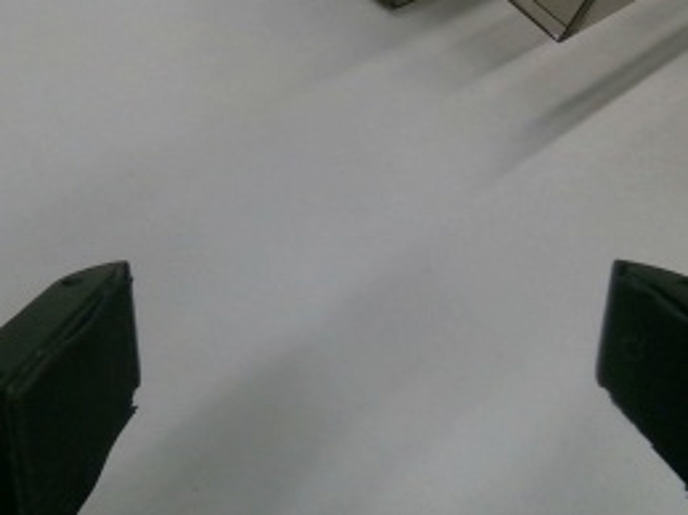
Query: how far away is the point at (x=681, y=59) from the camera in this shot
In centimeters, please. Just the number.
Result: 24.2
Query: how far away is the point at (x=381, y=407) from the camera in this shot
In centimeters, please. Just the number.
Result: 14.7
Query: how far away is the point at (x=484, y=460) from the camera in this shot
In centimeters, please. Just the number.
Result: 14.3
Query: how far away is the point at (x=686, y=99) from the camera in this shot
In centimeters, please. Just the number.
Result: 22.8
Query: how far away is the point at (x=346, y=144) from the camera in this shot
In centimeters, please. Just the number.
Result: 19.2
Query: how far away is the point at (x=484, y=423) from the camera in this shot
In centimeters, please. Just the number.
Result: 14.8
